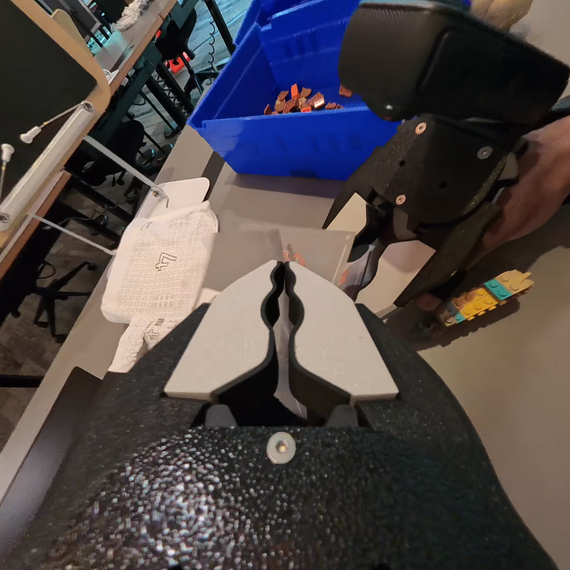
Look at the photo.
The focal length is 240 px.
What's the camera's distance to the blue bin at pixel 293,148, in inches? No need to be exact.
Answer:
about 11 in
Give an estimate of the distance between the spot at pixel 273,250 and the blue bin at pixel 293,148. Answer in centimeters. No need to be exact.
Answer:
about 19 cm
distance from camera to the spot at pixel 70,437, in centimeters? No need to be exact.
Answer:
about 33 cm
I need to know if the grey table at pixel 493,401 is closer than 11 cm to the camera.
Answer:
no
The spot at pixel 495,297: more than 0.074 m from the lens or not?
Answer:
yes
